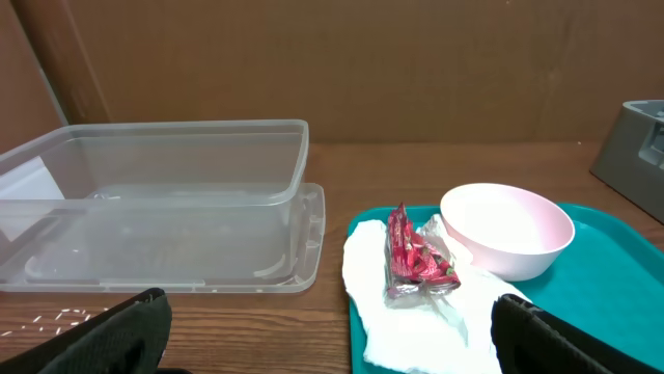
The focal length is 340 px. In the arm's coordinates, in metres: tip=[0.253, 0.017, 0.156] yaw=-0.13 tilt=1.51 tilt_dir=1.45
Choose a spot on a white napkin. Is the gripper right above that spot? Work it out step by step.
White napkin: at (430, 338)
Spot straight below the gripper: below the image
Error right in the image ≈ 0.072 m
Error up in the image ≈ 0.099 m
Image right, in the arm's axes = (cos(yaw), sin(yaw)) = (cos(-0.13), sin(-0.13)) = (0.992, -0.130)
Image up, in the arm's axes = (-sin(yaw), cos(yaw)) = (0.130, 0.992)
Move = error right × image right + error up × image up = 0.072 × (0.992, -0.130) + 0.099 × (0.130, 0.992) = (0.084, 0.089) m
New position = tip + move = (0.253, 0.017) + (0.084, 0.089) = (0.337, 0.106) m
Length of the move = √(0.084² + 0.089²) = 0.122 m
Lined up (within 0.02 m)? 0.122 ≥ 0.02, so no
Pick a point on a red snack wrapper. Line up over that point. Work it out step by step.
Red snack wrapper: at (420, 271)
Spot straight below the gripper: below the image
Error right in the image ≈ 0.074 m
Error up in the image ≈ 0.156 m
Image right, in the arm's axes = (cos(yaw), sin(yaw)) = (cos(-0.13), sin(-0.13)) = (0.992, -0.130)
Image up, in the arm's axes = (-sin(yaw), cos(yaw)) = (0.130, 0.992)
Move = error right × image right + error up × image up = 0.074 × (0.992, -0.130) + 0.156 × (0.130, 0.992) = (0.094, 0.145) m
New position = tip + move = (0.253, 0.017) + (0.094, 0.145) = (0.347, 0.162) m
Length of the move = √(0.094² + 0.145²) = 0.173 m
Already lined up (within 0.02 m)? 0.173 ≥ 0.02, so no
